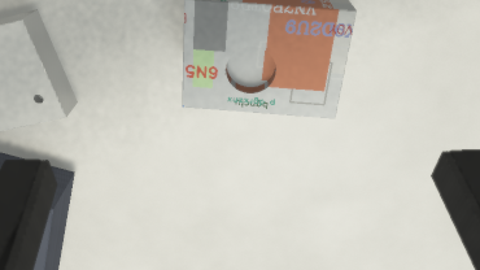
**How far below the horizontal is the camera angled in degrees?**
61

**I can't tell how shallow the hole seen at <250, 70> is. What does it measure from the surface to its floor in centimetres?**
0.8

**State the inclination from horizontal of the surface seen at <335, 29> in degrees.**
0

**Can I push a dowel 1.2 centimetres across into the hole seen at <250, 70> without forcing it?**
yes

